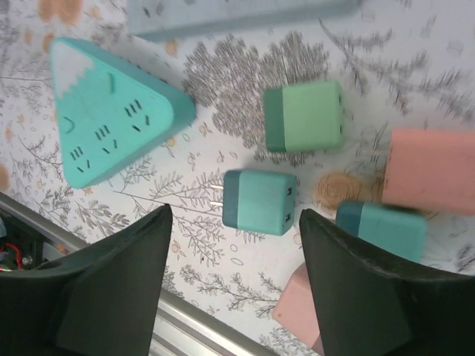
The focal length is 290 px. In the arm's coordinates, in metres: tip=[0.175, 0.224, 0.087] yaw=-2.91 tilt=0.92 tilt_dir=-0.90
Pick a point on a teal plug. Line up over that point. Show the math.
Teal plug: pixel (260, 202)
Spot straight below the gripper: (271, 202)
Offset right in the image ≈ -0.007 m
Offset up in the image ≈ 0.000 m
Image right, in the arm's axes = (cos(yaw), sin(yaw)) = (cos(-2.91), sin(-2.91)) = (-0.973, -0.230)
Image up, in the arm's axes = (-sin(yaw), cos(yaw)) = (0.230, -0.973)
Move = offset right * image right + offset up * image up = -0.007 * (-0.973, -0.230) + 0.000 * (0.230, -0.973) = (0.007, 0.002) m
Target = tip + move = (0.175, 0.224) + (0.007, 0.002) = (0.182, 0.226) m
Length of the move = sqrt(0.007^2 + 0.002^2) = 0.007 m
Lined up to begin with (within 0.02 m)? 0.007 < 0.02, so yes
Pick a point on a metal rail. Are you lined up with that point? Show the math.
Metal rail: pixel (200, 334)
Spot straight below the gripper: (271, 202)
Offset right in the image ≈ -0.081 m
Offset up in the image ≈ -0.130 m
Image right, in the arm's axes = (cos(yaw), sin(yaw)) = (cos(-2.91), sin(-2.91)) = (-0.973, -0.230)
Image up, in the arm's axes = (-sin(yaw), cos(yaw)) = (0.230, -0.973)
Move = offset right * image right + offset up * image up = -0.081 * (-0.973, -0.230) + (-0.130) * (0.230, -0.973) = (0.049, 0.145) m
Target = tip + move = (0.175, 0.224) + (0.049, 0.145) = (0.224, 0.369) m
Length of the move = sqrt(0.049^2 + 0.145^2) = 0.153 m
Lined up (within 0.02 m)? 0.153 >= 0.02, so no
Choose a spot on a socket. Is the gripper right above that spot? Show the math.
Socket: pixel (112, 111)
Spot straight below the gripper: (271, 202)
Offset right in the image ≈ -0.135 m
Offset up in the image ≈ 0.067 m
Image right, in the arm's axes = (cos(yaw), sin(yaw)) = (cos(-2.91), sin(-2.91)) = (-0.973, -0.230)
Image up, in the arm's axes = (-sin(yaw), cos(yaw)) = (0.230, -0.973)
Move = offset right * image right + offset up * image up = -0.135 * (-0.973, -0.230) + 0.067 * (0.230, -0.973) = (0.147, -0.034) m
Target = tip + move = (0.175, 0.224) + (0.147, -0.034) = (0.322, 0.190) m
Length of the move = sqrt(0.147^2 + (-0.034)^2) = 0.151 m
Lined up (within 0.02 m)? 0.151 >= 0.02, so no
